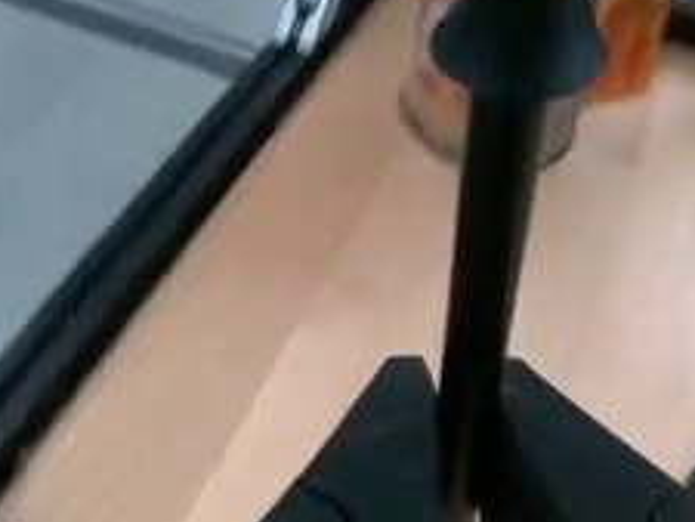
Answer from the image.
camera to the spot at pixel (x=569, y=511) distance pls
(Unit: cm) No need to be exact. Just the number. 7
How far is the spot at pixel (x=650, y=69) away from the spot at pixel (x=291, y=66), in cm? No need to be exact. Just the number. 15
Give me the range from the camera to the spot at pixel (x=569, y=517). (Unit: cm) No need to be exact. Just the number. 7
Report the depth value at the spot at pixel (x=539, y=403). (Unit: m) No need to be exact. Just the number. 0.09
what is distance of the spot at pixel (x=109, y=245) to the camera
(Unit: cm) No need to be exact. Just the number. 35
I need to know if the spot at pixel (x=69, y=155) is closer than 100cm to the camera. no
